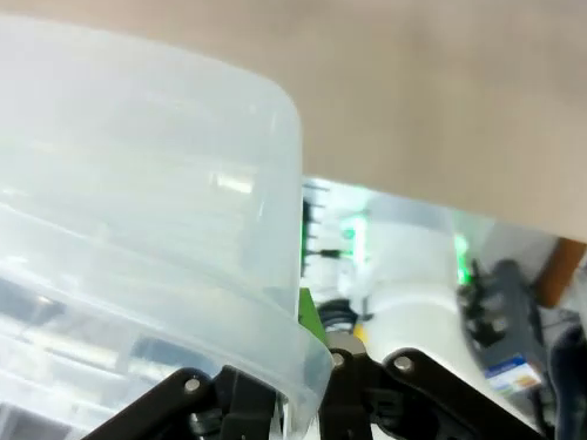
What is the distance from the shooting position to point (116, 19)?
0.304m

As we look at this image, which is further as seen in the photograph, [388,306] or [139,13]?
[388,306]

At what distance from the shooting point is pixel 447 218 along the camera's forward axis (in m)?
0.541

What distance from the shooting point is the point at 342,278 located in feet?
2.117

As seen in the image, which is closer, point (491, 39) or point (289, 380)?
point (289, 380)

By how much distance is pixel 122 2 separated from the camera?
294mm

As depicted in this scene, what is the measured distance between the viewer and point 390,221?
534 millimetres

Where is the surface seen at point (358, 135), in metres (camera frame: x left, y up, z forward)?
(-0.056, 0.072, 0.357)

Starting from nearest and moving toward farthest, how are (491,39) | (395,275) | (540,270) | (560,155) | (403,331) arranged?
1. (491,39)
2. (560,155)
3. (403,331)
4. (395,275)
5. (540,270)

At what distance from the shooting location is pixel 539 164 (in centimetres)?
34.8

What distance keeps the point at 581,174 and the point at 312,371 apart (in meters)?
0.377

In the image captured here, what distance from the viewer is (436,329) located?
415 mm

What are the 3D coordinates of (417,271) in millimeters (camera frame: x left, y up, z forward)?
(-141, -58, 469)

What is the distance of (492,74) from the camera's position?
0.303 m

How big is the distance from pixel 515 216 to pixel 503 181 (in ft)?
0.160

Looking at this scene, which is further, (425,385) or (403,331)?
(403,331)

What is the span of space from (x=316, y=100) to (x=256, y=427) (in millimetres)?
294

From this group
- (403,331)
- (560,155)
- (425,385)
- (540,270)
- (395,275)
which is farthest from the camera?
(540,270)

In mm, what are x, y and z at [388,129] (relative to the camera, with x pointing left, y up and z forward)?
(-80, 76, 350)

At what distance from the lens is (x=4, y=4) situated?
0.959ft

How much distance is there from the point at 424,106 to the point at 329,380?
0.281m

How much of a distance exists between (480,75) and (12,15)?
396 mm

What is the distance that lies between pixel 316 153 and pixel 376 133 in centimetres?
5.6
